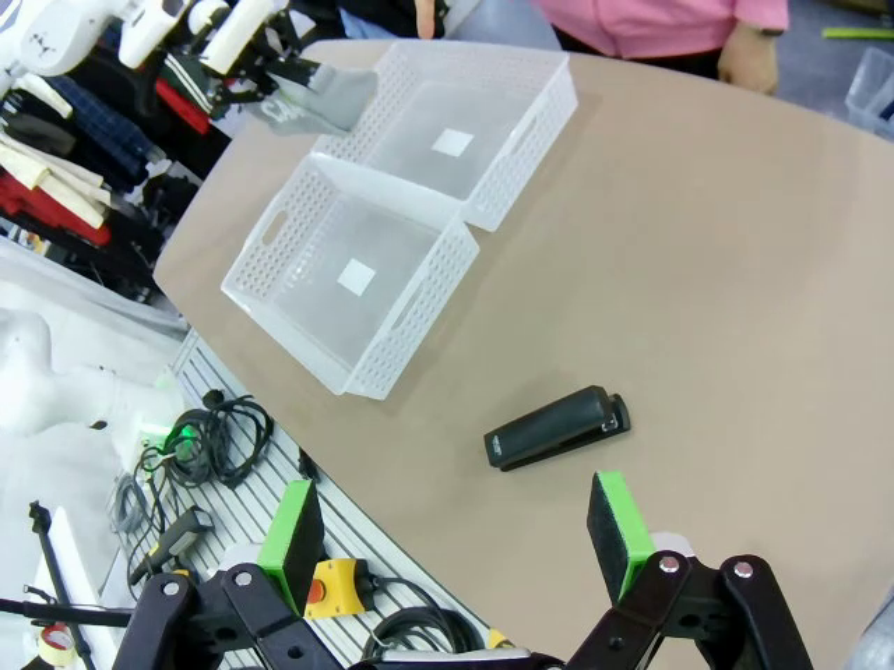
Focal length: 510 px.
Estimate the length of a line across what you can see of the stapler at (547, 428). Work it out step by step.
Physical size ~ 12.1 cm
Edge pixels: (486, 450), (623, 403)
Size in pixels = sqrt((623 - 486)**2 + (450 - 403)**2) = 145 px
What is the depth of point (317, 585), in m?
0.576
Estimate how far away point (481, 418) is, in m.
0.470
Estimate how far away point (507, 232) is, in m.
0.523
